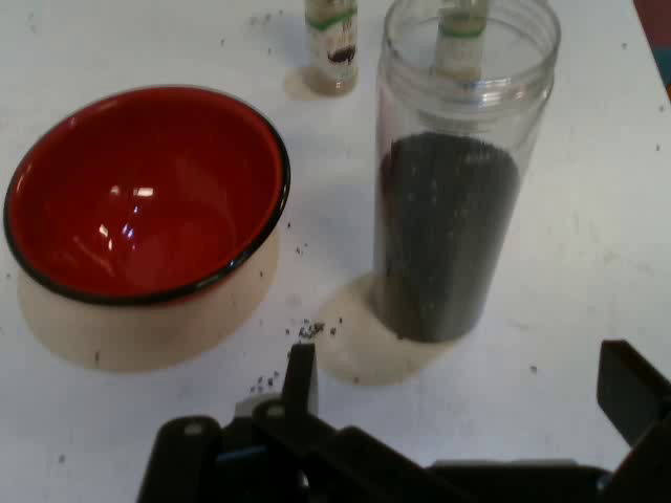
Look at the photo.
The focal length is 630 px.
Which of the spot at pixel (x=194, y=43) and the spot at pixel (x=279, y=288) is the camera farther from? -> The spot at pixel (x=194, y=43)
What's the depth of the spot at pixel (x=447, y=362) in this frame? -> 0.342 m
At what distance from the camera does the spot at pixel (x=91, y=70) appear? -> 0.495 m
